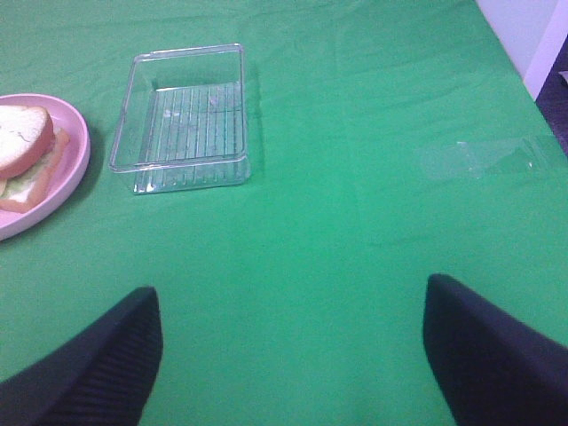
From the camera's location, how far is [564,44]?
1.718ft

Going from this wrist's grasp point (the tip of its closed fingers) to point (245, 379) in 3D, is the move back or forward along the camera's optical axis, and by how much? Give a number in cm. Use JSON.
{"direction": "forward", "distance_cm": 21.5}

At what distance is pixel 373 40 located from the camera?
61.3 cm

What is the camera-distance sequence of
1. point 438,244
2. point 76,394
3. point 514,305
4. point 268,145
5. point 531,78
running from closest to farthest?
point 76,394, point 514,305, point 438,244, point 268,145, point 531,78

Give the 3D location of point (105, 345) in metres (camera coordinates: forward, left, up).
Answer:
(0.091, 0.036, -0.030)

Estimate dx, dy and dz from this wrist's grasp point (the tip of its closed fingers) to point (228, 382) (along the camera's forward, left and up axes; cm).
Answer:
(21.4, 4.2, -10.8)

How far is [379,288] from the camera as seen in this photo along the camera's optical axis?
0.378 metres

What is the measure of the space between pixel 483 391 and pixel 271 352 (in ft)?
0.905

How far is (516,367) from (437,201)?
370 millimetres

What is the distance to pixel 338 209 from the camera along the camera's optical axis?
43.3 cm

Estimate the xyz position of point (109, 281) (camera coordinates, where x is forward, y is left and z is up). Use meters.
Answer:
(0.391, 0.153, -0.074)

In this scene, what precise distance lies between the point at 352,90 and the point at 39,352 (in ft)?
1.674

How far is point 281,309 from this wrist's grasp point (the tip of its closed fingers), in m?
0.257

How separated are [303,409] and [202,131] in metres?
0.312

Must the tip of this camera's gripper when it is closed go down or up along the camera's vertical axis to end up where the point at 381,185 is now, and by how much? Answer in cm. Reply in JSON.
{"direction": "up", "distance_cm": 4.4}

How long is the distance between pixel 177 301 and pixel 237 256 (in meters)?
0.065

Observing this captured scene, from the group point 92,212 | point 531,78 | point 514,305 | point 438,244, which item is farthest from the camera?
point 531,78

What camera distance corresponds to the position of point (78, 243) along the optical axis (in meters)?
0.416

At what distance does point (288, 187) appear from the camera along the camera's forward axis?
452 millimetres

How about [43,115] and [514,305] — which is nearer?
[514,305]

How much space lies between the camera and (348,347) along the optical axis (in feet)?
1.139

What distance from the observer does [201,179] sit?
45.0 cm

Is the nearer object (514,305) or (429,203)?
(514,305)

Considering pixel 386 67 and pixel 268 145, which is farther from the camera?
pixel 386 67

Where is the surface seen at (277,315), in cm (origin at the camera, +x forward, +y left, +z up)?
(36.6, 0.6, -9.7)

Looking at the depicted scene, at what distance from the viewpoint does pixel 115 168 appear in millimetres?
428

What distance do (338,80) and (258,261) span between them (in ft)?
0.908
